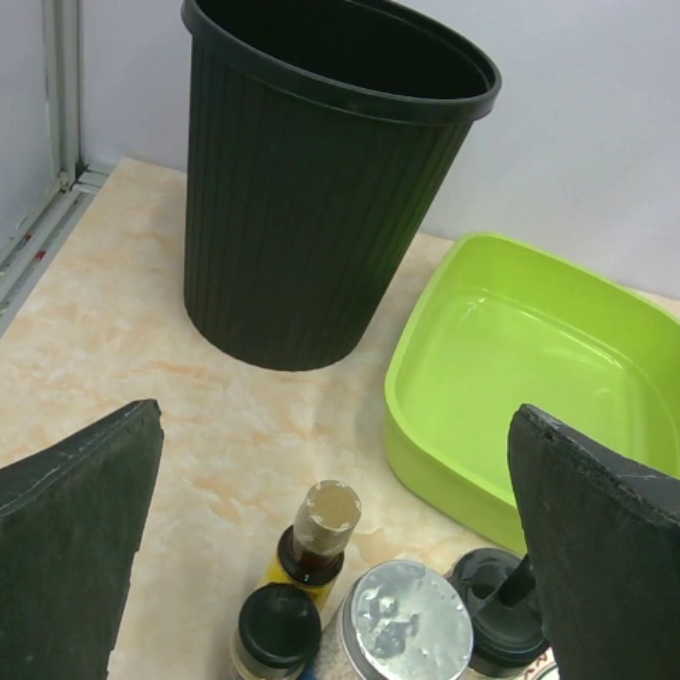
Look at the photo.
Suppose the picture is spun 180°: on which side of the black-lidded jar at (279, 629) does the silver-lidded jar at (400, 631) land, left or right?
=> Left.
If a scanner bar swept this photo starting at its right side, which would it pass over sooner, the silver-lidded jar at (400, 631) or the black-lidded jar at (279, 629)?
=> The silver-lidded jar.
